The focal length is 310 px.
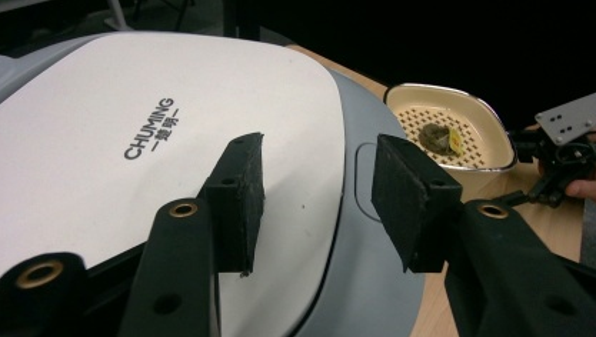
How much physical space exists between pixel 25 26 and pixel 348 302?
235.9 centimetres

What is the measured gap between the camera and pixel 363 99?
0.164m

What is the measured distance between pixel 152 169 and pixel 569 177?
0.482 m

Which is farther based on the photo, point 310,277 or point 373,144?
point 373,144

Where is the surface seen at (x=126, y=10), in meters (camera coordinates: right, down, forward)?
(-1.154, -1.064, 2.071)

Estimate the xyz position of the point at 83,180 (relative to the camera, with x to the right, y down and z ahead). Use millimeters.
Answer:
(-80, 5, 114)

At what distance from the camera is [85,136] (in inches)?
4.97

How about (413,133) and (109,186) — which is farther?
(413,133)

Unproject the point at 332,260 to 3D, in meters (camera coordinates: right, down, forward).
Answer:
(0.012, 0.032, 0.108)

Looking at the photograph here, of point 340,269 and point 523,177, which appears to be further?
point 523,177

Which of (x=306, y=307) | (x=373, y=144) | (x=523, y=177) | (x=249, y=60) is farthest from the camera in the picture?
(x=523, y=177)

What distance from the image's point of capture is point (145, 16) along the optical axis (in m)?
2.045

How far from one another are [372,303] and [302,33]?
1173mm

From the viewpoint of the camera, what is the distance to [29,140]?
12.3 cm

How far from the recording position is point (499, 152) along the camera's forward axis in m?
0.348

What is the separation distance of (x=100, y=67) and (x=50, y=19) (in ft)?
7.422

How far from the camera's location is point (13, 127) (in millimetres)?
126

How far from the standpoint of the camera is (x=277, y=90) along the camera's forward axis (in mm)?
155

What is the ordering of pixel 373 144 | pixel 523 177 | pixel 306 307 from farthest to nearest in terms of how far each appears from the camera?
pixel 523 177 → pixel 373 144 → pixel 306 307

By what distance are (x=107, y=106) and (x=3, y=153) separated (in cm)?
4.1

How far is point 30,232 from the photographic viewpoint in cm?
9.7

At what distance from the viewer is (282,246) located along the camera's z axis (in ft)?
0.356

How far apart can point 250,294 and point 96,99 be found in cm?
11.3
